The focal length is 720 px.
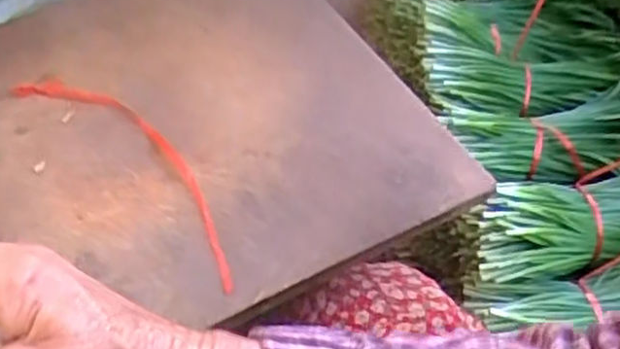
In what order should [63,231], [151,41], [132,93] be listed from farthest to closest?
[151,41], [132,93], [63,231]

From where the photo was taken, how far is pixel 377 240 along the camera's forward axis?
50.5cm

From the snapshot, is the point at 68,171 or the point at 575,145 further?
the point at 575,145

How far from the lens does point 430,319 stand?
532mm

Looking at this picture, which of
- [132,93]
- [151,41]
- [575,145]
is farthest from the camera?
[575,145]

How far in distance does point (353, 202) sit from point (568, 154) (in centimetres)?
38.7

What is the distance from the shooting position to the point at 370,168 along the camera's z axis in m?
0.551

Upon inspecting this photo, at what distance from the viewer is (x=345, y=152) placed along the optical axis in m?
0.566

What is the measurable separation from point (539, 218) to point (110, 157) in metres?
0.411

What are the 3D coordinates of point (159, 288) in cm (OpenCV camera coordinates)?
(-10.6, 8.0, 50.5)

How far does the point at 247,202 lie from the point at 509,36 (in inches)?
23.57

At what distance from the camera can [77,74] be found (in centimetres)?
67.6

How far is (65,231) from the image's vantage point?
54.8cm

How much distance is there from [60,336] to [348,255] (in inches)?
10.80

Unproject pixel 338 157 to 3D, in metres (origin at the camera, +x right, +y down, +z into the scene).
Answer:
(0.023, -0.013, 0.566)

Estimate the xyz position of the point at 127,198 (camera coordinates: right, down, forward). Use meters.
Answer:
(-0.144, 0.019, 0.563)

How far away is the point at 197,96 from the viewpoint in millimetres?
640

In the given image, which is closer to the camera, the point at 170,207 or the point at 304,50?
the point at 170,207

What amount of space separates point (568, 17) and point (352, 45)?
598mm

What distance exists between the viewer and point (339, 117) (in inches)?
22.75

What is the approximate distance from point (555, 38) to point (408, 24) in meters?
0.211

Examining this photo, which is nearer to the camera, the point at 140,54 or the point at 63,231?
the point at 63,231

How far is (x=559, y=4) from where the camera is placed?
43.08 inches
